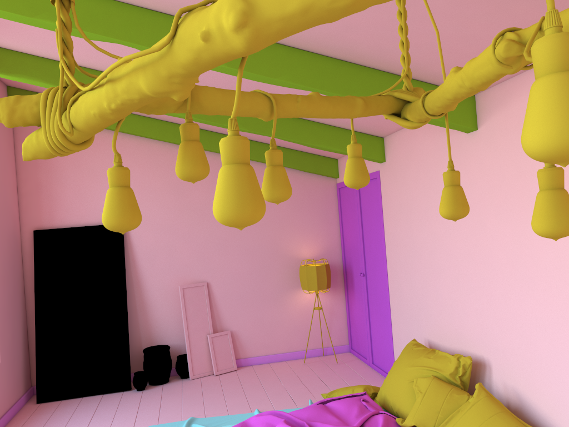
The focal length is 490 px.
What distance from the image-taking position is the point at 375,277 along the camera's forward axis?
631 cm

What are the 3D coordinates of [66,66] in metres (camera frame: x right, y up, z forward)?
(-0.60, 0.42, 1.36)

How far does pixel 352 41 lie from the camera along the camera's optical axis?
3378 millimetres

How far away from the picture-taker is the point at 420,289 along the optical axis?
5.09m

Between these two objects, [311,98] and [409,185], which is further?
[409,185]

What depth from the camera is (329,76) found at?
3.69m

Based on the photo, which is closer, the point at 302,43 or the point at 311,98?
the point at 311,98

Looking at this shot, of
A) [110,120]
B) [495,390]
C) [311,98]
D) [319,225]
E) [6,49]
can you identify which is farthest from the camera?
[319,225]

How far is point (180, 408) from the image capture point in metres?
5.65

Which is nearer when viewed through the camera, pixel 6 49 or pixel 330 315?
pixel 6 49

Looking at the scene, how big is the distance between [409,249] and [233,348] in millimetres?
3219

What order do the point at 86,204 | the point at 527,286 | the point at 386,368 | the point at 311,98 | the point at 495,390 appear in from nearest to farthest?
the point at 311,98, the point at 527,286, the point at 495,390, the point at 386,368, the point at 86,204

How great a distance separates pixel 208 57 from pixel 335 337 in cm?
696

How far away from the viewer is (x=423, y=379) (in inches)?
161

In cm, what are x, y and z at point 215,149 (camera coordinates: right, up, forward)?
(-98, 99, 705)

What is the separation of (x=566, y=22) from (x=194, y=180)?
1004 mm

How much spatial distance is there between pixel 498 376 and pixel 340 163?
4061mm

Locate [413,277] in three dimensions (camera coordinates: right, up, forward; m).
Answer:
(1.37, -0.61, 5.23)

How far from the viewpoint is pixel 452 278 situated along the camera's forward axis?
4.46 metres

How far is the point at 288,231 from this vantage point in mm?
7373

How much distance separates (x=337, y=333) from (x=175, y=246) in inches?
109

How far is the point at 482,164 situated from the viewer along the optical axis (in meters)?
3.91

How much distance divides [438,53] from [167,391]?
515 centimetres
